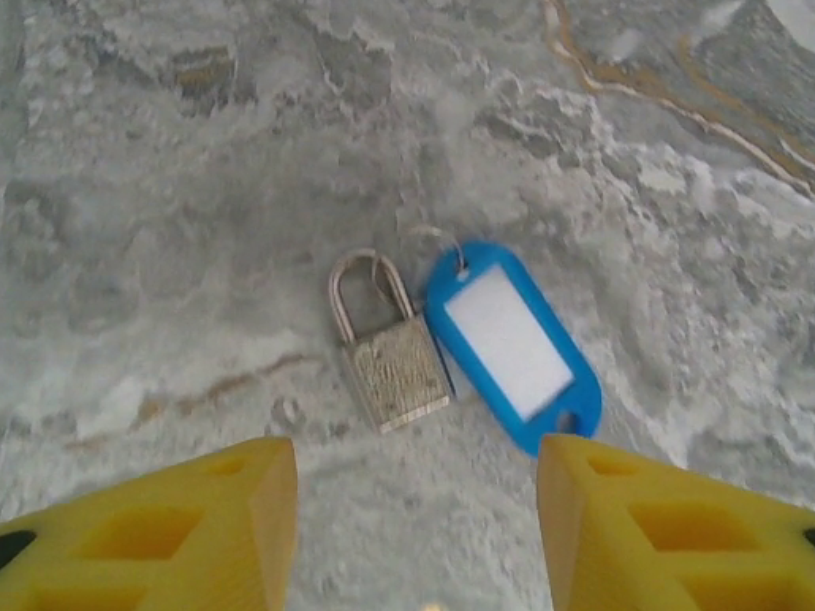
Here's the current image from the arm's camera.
The blue tag within 3 inches of the fingers' ends?
Answer:
Yep.
